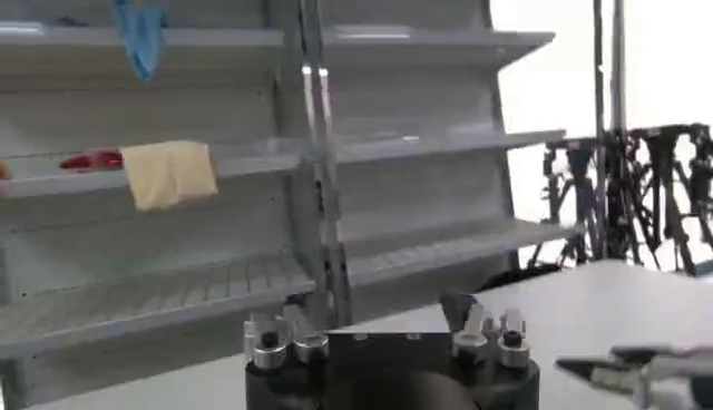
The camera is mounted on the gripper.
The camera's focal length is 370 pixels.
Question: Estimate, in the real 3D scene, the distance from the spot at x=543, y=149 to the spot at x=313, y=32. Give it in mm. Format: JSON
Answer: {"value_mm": 1326}

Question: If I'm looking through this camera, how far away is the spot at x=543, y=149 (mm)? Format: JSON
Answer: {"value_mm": 1753}

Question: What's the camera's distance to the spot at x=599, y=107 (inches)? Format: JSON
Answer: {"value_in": 48.1}

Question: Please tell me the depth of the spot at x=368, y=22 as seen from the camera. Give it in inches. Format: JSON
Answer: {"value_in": 58.6}

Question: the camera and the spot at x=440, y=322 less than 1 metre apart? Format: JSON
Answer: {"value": true}

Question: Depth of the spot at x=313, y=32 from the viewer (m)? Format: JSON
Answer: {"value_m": 0.889}

